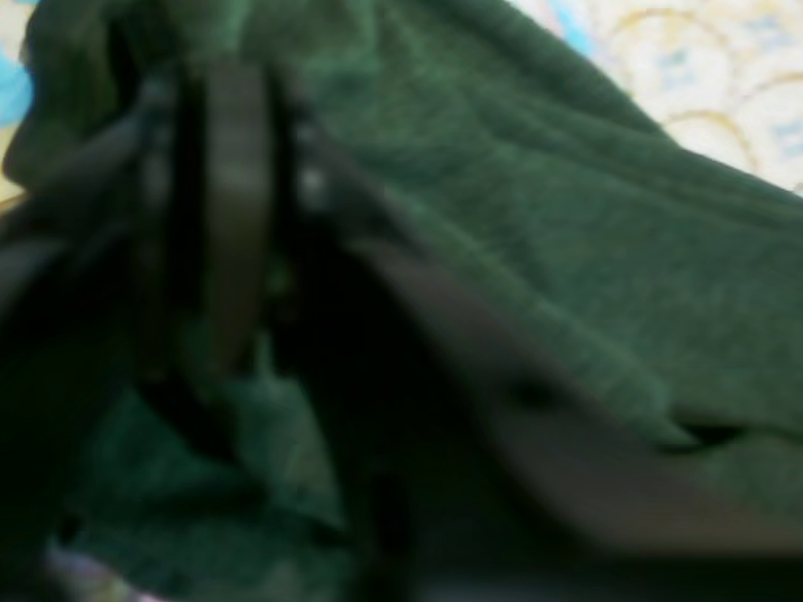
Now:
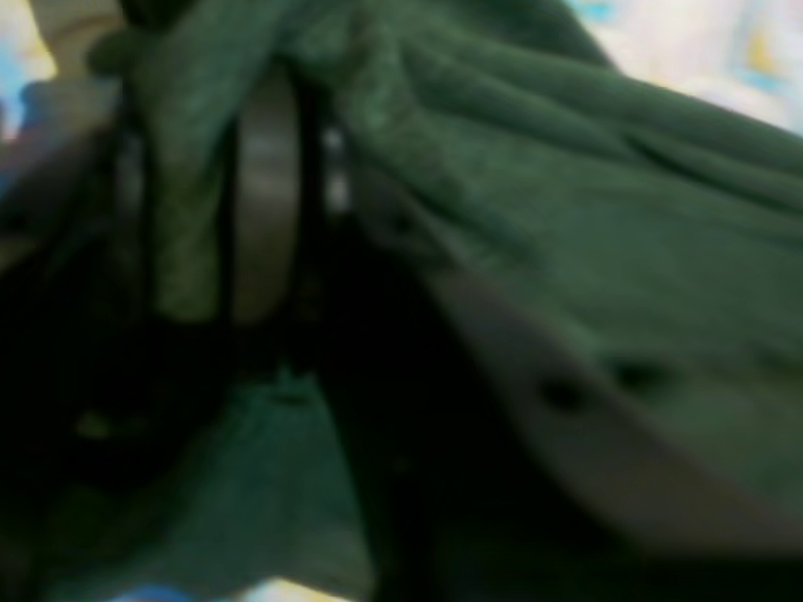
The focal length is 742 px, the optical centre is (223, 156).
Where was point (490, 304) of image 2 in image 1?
on the gripper
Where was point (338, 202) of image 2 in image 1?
on the gripper
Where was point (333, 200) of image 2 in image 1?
on the gripper
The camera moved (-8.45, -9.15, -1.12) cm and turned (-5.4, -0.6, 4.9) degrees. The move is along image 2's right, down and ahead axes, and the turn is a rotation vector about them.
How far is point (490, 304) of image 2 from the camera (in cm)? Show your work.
In image 1: it moves with the camera, so can't triangulate
Depth by eye ≈ 7.5 cm
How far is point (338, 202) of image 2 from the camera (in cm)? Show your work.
In image 1: it moves with the camera, so can't triangulate
Depth by eye ≈ 9.2 cm
